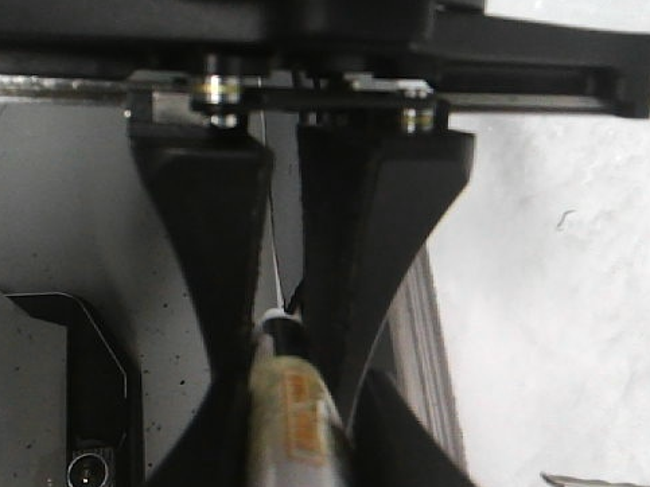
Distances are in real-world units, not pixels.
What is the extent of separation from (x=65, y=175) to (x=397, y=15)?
4.155 feet

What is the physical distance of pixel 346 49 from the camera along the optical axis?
10.0cm

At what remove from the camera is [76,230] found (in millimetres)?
1217

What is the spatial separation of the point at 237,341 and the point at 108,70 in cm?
5.3

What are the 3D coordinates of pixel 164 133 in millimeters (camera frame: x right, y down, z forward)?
(-26, -18, 107)

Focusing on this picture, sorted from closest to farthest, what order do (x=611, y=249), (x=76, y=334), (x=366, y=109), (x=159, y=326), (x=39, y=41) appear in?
1. (x=39, y=41)
2. (x=366, y=109)
3. (x=611, y=249)
4. (x=76, y=334)
5. (x=159, y=326)

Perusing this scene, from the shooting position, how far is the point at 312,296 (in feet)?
0.461

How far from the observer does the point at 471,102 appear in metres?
0.128

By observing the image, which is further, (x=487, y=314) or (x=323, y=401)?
(x=487, y=314)

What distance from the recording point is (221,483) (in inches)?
3.06

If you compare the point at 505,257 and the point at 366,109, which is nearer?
the point at 366,109

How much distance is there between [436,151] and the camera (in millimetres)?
117

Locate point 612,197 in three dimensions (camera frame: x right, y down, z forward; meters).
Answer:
(0.103, -0.017, 0.243)

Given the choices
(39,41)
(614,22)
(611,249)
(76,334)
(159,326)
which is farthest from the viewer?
(159,326)

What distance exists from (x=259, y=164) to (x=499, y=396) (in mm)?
168

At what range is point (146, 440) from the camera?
110.4 cm

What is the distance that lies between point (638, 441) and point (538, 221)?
83 millimetres

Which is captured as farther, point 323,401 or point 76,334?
point 76,334

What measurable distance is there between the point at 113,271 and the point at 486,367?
1056 millimetres

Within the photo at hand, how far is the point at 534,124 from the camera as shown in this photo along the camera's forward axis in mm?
268

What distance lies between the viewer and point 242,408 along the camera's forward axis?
0.319 ft

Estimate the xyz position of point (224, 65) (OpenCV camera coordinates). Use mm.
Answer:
(-16, -28, 102)

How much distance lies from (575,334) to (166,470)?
190mm
